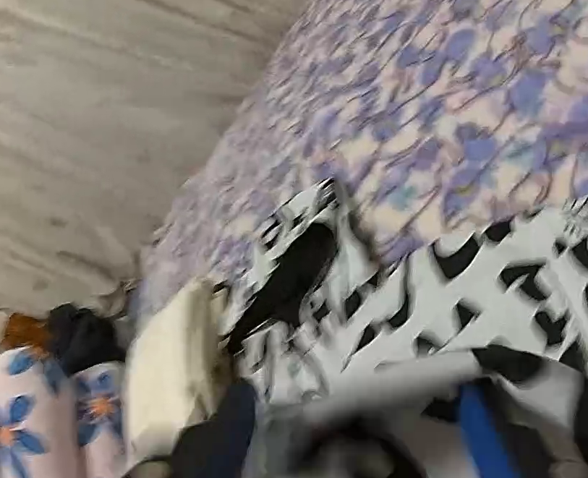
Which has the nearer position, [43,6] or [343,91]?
[343,91]

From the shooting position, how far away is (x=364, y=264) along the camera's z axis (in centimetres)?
41.8

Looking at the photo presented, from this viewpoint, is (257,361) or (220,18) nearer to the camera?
(257,361)

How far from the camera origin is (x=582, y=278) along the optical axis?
22.7 cm

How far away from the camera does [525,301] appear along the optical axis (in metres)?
0.26

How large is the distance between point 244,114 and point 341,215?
0.74 m

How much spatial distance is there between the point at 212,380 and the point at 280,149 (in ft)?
1.32

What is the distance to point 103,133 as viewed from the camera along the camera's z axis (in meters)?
1.31

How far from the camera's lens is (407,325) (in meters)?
0.35

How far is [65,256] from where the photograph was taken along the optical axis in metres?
1.48

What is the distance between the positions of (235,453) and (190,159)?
141.5 centimetres

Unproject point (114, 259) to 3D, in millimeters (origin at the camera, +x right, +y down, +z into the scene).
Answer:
(-672, 68, 1557)

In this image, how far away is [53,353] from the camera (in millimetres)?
1267

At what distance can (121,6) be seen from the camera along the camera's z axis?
1065mm

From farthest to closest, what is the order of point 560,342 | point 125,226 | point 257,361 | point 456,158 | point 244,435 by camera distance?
1. point 125,226
2. point 257,361
3. point 456,158
4. point 560,342
5. point 244,435

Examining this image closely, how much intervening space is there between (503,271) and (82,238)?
1508mm

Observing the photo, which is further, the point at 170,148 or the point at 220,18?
the point at 170,148

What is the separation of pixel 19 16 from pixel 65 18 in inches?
6.30

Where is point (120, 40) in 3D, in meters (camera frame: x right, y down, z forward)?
(-0.520, -0.575, 1.131)

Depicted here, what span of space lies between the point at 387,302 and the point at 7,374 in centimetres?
107.0

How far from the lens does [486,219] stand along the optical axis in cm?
32.9

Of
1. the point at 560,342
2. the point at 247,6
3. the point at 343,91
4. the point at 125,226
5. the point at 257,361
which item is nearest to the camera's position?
the point at 560,342

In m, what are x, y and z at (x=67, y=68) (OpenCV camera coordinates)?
(-0.702, -0.519, 1.151)
